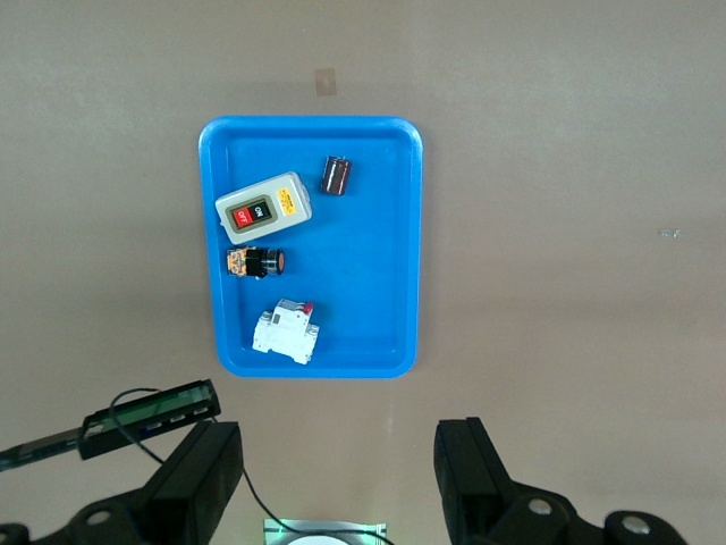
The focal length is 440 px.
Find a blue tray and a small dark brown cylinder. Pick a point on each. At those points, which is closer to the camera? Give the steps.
Blue tray: at (352, 258), depth ≈ 57.8 cm
Small dark brown cylinder: at (336, 175), depth ≈ 52.5 cm
Depths: 52.5 < 57.8
Answer: small dark brown cylinder
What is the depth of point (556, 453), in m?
0.661
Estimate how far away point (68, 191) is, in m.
0.556
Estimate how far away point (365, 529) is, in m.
0.701
